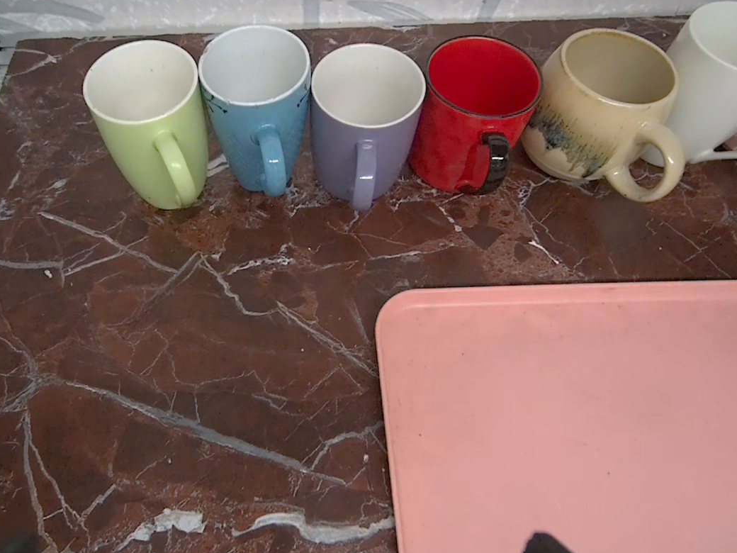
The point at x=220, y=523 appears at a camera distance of 28.6 centimeters.
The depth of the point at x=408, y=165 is 45.3 centimeters.
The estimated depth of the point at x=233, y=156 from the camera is 36.8 centimeters.
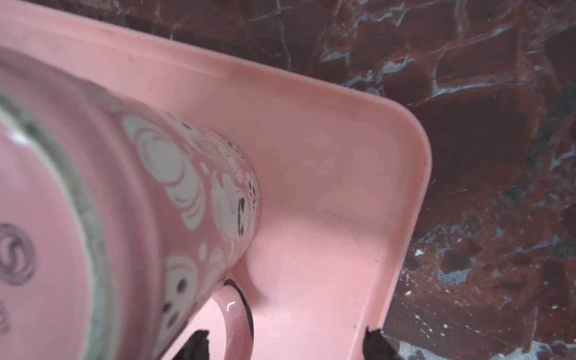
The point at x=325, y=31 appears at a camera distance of 15.8 centimeters.
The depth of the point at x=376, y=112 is 14.9 centimeters.
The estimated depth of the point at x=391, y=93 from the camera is 15.7 centimeters.
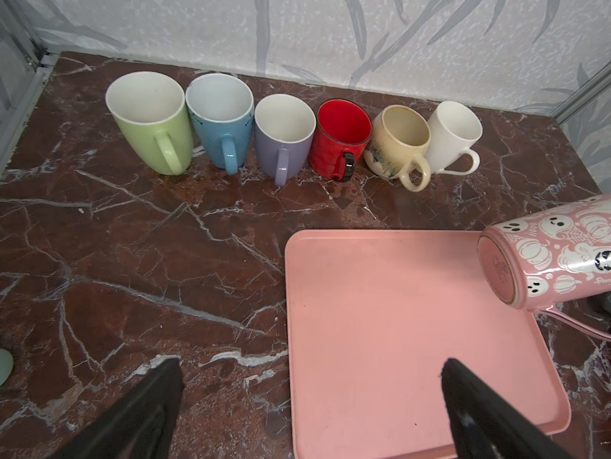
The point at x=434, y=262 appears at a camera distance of 40.3 centimeters.
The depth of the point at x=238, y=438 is 27.3 centimeters.
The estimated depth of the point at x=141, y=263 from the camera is 32.8 centimeters.
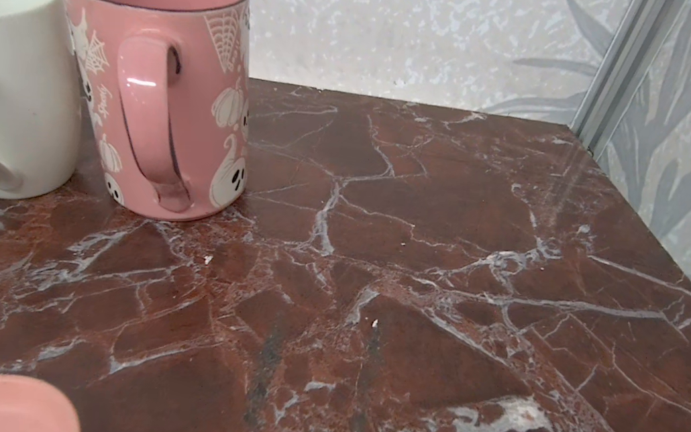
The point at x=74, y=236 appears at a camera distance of 26.6 centimeters.
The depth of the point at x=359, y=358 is 22.9 centimeters.
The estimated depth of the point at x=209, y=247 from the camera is 27.5 centimeters.
